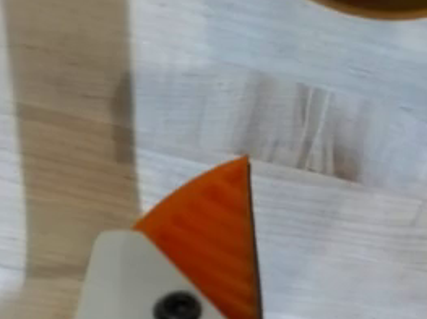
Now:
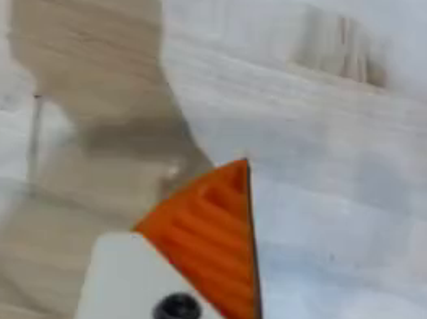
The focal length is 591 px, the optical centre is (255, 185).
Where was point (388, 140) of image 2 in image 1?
[355, 244]
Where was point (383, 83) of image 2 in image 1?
[356, 176]
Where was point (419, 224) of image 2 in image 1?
out of view
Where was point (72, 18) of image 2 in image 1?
out of view
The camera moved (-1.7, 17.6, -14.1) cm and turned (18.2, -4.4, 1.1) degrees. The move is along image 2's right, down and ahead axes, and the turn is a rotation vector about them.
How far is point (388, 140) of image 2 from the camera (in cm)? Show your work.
Match in image 1: (355, 244)
Lens distortion: small
Without the rotation = (355, 244) rotated by (-18.2, 4.4, -1.1) degrees = (417, 447)
Parallax in y = 447 − 140 = 307 px
Pixels from centre = 447 − 185 = 262 px
Depth = (focal length × move down − pixels from centre × move ahead) / parallax = (591 × 17.6 − 262 × (-14.1)) / 307 = (10401.6 − (-3694.2)) / 307 = 14095.8 / 307 = 45.9 cm
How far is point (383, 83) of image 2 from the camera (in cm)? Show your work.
Match in image 1: (356, 176)
Lens distortion: small
Without the rotation = (356, 176) rotated by (-18.2, 4.4, -1.1) degrees = (411, 368)
Parallax in y = 368 − 83 = 285 px
Pixels from centre = 368 − 185 = 183 px
Depth = (focal length × move down − pixels from centre × move ahead) / parallax = (591 × 17.6 − 183 × (-14.1)) / 285 = (10401.6 − (-2580.3)) / 285 = 12981.9 / 285 = 45.6 cm
